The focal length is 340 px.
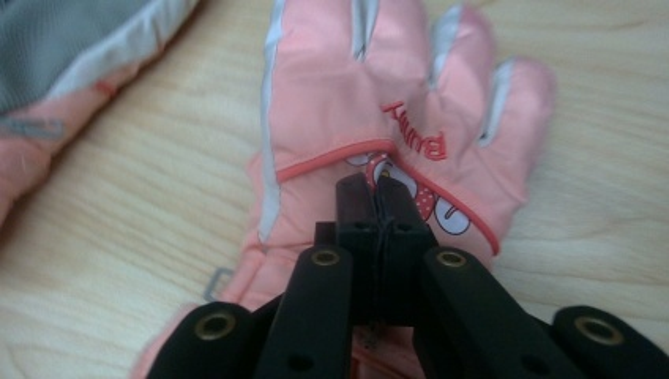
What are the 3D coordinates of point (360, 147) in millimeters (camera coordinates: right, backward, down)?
(8, -98, -12)

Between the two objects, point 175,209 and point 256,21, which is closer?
point 175,209

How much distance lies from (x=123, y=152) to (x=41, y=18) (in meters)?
0.066

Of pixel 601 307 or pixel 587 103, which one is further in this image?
pixel 587 103

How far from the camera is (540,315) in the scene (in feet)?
0.393

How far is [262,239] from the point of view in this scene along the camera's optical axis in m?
0.111

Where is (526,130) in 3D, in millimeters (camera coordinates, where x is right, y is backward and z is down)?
(61, -108, -19)

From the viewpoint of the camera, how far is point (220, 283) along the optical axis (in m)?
0.135

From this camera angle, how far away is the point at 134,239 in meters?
0.145

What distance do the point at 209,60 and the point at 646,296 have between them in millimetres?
208

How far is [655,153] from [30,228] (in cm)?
26.6

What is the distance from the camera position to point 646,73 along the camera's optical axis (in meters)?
0.150

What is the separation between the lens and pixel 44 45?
0.481 feet

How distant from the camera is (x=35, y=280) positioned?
0.468 ft

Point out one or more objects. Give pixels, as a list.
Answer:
- pink glove (347, 87)

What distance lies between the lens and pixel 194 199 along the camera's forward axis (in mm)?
148

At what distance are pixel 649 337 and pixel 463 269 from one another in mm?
99

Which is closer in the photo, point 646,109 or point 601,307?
point 601,307
